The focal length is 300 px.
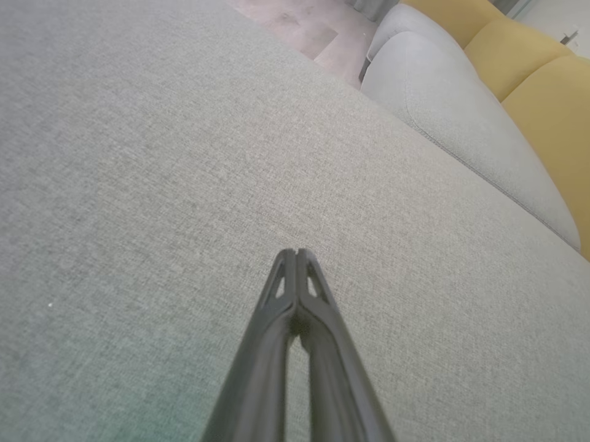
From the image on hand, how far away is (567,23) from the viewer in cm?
185.7

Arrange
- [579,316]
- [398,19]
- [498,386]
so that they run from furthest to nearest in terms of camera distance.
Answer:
[398,19]
[579,316]
[498,386]

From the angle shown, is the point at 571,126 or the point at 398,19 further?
the point at 398,19

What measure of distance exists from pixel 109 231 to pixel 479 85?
1345mm

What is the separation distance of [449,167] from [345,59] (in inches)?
67.01

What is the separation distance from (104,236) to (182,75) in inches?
5.61

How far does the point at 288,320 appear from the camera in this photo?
7.3cm

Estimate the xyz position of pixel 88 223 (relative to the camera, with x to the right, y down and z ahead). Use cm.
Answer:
(-9.1, 0.1, 13.0)

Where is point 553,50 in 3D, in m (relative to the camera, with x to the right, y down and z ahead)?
(1.171, -0.776, 1.329)

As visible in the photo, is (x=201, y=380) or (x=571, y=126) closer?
(x=201, y=380)

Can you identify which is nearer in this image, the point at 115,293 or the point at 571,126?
the point at 115,293

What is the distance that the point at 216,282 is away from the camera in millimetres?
141

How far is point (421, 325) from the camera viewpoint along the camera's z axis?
0.592ft

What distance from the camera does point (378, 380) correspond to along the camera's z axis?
14.9 cm

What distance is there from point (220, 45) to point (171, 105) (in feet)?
0.400

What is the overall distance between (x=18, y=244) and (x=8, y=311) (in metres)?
0.027

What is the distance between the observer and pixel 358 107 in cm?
34.1

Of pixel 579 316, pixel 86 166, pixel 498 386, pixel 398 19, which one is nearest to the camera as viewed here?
pixel 86 166

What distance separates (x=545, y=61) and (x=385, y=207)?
165.9 cm

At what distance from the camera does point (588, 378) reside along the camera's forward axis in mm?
227

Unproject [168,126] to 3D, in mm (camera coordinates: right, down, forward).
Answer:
(-76, -57, 182)

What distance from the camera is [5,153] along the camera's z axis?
0.131 m

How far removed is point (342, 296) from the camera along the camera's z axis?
16.7 cm
